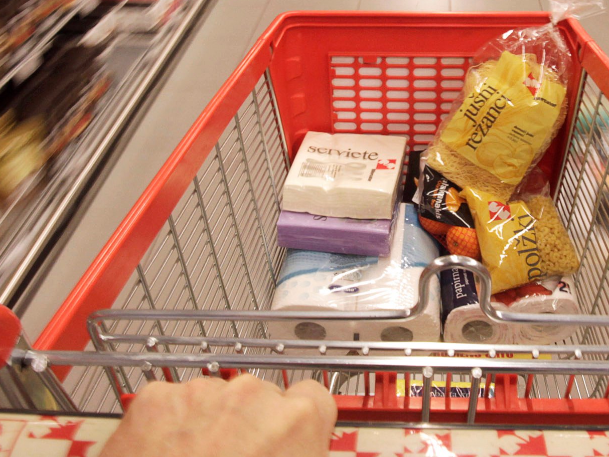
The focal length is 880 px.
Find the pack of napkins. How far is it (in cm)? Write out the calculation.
Location: (344, 175)
Endpoints: (283, 182), (402, 170)
Apparent span = sqrt((402 - 283)^2 + (182 - 170)^2) = 120 px
Actual span ≈ 14.3 cm
Depth = focal length * actual span / apparent span = 880 * 14.3 / 120 = 104.9 cm
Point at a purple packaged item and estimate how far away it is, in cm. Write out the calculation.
Location: (332, 234)
Endpoints: (276, 228), (389, 239)
Apparent span = sqrt((389 - 276)^2 + (239 - 228)^2) = 114 px
Actual span ≈ 13.5 cm
Depth = focal length * actual span / apparent span = 880 * 13.5 / 114 = 104.2 cm
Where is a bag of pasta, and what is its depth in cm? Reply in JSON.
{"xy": [512, 100], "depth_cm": 102.5}
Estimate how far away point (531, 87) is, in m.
1.02
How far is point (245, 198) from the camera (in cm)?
112.1
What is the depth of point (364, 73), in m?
1.15
